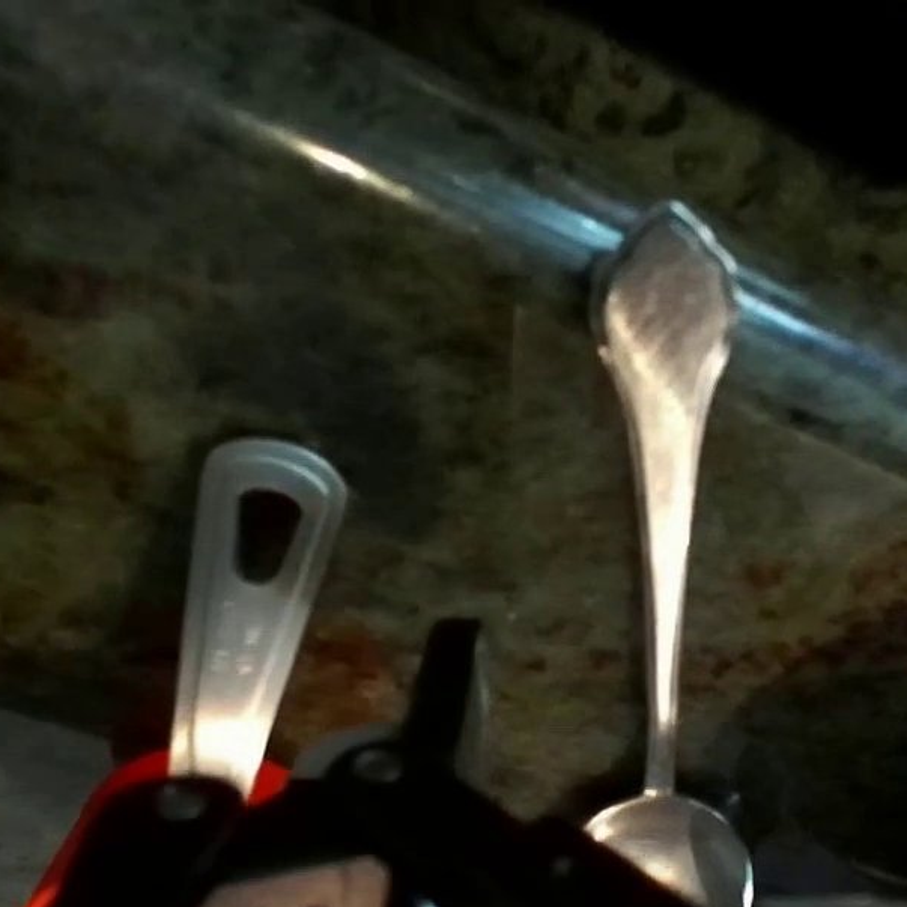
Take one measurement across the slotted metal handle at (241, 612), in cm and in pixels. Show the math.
Actual size ~ 1.8 cm
Opposite edges: (186, 596), (304, 631)
Apparent size = sqrt((304 - 186)**2 + (631 - 596)**2) = 123 px
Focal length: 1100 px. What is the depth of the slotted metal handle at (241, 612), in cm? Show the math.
Distance from the camera = focal length * actual size / apparent size = 1100 * 1.8 / 123 = 16.1 cm
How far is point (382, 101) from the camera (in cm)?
13.5
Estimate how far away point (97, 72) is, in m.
0.125
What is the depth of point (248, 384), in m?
0.152
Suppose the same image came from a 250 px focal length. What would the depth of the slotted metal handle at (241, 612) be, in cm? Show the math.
Distance from the camera = focal length * actual size / apparent size = 250 * 1.8 / 123 = 3.7 cm
